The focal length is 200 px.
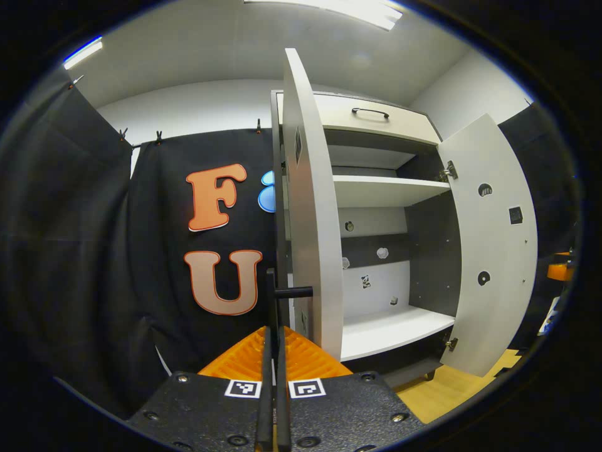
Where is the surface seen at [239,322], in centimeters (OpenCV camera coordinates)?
(-23.1, 42.8, 67.3)

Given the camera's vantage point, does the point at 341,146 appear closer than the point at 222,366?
No

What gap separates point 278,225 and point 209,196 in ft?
1.638

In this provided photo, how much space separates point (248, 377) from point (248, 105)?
1719mm

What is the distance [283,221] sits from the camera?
343 millimetres

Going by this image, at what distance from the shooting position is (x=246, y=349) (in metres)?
0.091

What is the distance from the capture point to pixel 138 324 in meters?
0.465

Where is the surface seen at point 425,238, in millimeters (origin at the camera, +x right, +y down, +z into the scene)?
(448, 49, 619)

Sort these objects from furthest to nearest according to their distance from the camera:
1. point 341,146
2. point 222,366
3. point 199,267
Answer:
point 199,267 > point 341,146 > point 222,366

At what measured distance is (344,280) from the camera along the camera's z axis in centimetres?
67.2

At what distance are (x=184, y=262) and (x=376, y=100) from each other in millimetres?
921

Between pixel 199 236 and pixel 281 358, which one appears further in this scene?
pixel 199 236

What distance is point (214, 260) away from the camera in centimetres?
67.4

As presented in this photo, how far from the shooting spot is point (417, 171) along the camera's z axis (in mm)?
606

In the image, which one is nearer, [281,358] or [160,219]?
[281,358]

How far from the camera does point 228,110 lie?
1.226m

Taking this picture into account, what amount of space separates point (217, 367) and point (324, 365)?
53 millimetres

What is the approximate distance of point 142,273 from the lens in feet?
1.818

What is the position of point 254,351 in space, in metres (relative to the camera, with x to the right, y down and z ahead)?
(-0.024, 0.081, 0.091)

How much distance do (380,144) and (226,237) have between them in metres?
0.629

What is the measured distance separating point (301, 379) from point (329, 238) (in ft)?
0.294

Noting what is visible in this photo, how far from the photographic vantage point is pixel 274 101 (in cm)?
42.8

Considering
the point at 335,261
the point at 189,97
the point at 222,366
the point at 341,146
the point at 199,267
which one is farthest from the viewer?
the point at 189,97
